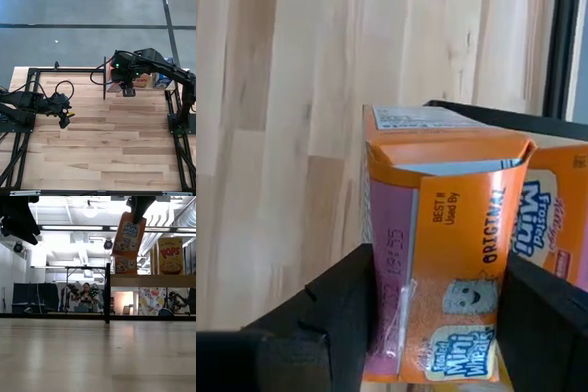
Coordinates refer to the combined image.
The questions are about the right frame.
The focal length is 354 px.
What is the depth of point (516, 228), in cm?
18.8
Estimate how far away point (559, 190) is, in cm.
16.1
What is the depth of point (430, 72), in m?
0.398
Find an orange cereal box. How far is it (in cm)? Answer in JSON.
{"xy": [446, 250], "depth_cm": 8.1}
